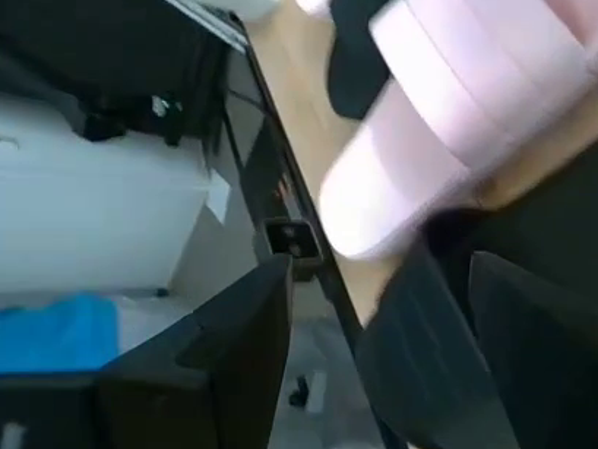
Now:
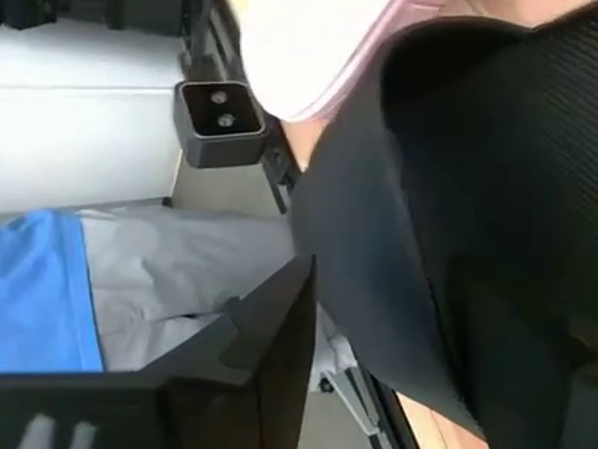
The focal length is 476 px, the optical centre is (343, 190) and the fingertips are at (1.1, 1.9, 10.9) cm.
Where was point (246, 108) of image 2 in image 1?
[309, 241]
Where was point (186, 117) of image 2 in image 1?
[265, 244]
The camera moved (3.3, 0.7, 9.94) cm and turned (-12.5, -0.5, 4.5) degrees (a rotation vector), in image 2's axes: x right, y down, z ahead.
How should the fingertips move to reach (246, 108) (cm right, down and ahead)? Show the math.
In image 1: (309, 241)
Lens distortion: small
With the camera's turn undone = (309, 241) rotated by (12.5, 0.5, -4.5) degrees = (313, 139)
Shift in x = 313 - 246 = 67 px
Pixels from centre = 313 - 343 = -30 px
Depth = (focal length × move right - pixels from centre × move ahead) / shift = (476 × 3.3 - (-30) × 9.94) / 67 = (1570.8 - (-298.2)) / 67 = 1869 / 67 = 27.9 cm
Right of the camera = (x - centre x) × depth / focal length = (246 - 343) × 27.9 / 476 = -5.7 cm
Down from the camera = (y - centre y) × depth / focal length = (108 - 190) × 27.9 / 476 = -4.8 cm
Offset = (right, down, depth) - fingertips = (-5.7, -4.8, 27.9) - (1.1, 1.9, 10.9) = (-6.8, -6.7, 17.0) cm
Is that point where the fingertips would close? no
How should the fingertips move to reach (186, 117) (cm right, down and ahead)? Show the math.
In image 1: (265, 244)
Lens distortion: small
With the camera's turn undone = (265, 244) rotated by (12.5, 0.5, -4.5) degrees = (270, 146)
Shift in x = 270 - 186 = 84 px
Pixels from centre = 270 - 343 = -73 px
Depth = (focal length × move right - pixels from centre × move ahead) / shift = (476 × 3.3 - (-73) × 9.94) / 84 = (1570.8 - (-725.62)) / 84 = 2296.42 / 84 = 27.3 cm
Right of the camera = (x - centre x) × depth / focal length = (186 - 343) × 27.3 / 476 = -9.0 cm
Down from the camera = (y - centre y) × depth / focal length = (117 - 190) × 27.3 / 476 = -4.2 cm
Offset = (right, down, depth) - fingertips = (-9.0, -4.2, 27.3) - (1.1, 1.9, 10.9) = (-10.1, -6.1, 16.4) cm
Is that point where the fingertips would close? no
